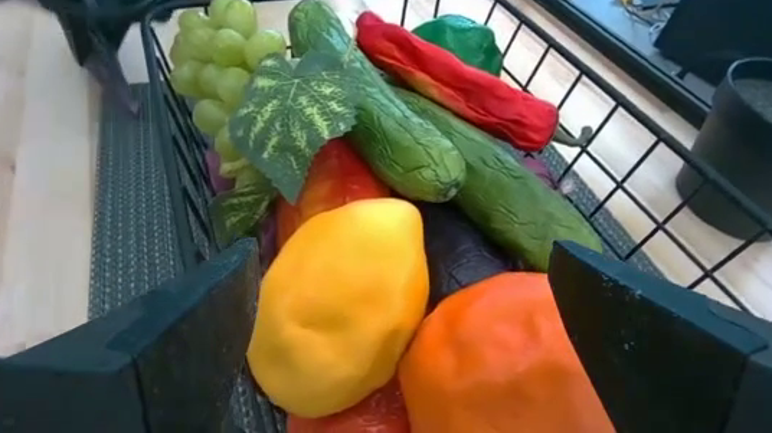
Side of the red pepper at (458,81) the gripper is on (as seen in the image): left
toward the red pepper at (458,81), the camera-relative depth direction for the orange at (494,353): farther
To place the orange at (494,353) at the lemon at (344,295), the robot would have to move it horizontally to the left in the image.
Seen from the camera, the offset of the cucumber at (386,131) from the orange at (494,353) is 3 centimeters left, 7 centimeters up and 8 centimeters forward.
The vertical direction in the picture that takes the lemon at (344,295) to the cucumber at (386,131) is up.
Pushing the lemon at (344,295) to the red pepper at (458,81) moves it, in depth from the camera, farther
The vertical direction in the picture that takes the lemon at (344,295) to the red pepper at (458,81) is up.
